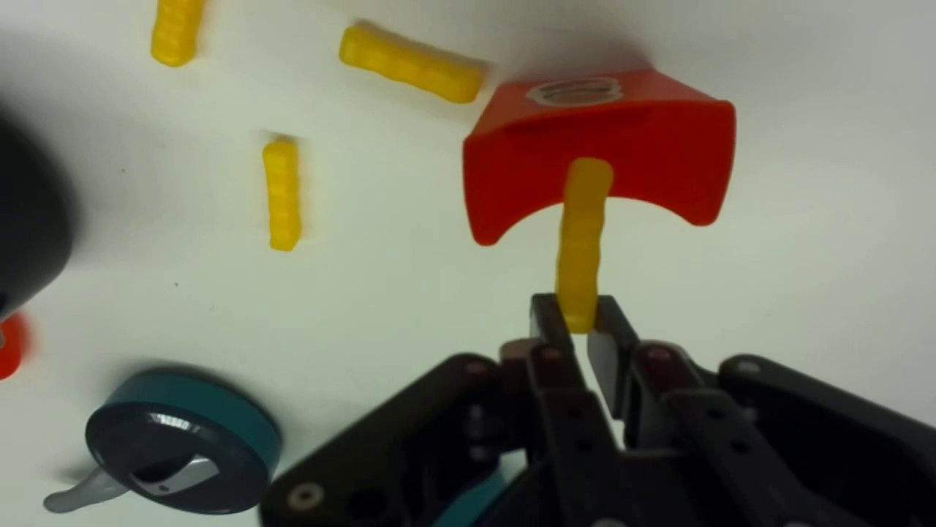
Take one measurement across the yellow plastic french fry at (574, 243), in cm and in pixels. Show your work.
True span ≈ 1.2 cm
Edges: (560, 242), (599, 247)
Span in the image = √((599 − 560)² + (247 − 242)²) = 39 px
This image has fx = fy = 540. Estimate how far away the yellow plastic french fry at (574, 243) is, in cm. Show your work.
Depth = focal length × true span / span in the image = 540 × 1.2 / 39 = 16.6 cm
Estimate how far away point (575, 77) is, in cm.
20.5
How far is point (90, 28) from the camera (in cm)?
21.2
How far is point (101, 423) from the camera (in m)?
0.32
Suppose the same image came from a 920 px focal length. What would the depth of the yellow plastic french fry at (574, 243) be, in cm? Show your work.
Depth = focal length × true span / span in the image = 920 × 1.2 / 39 = 28.3 cm
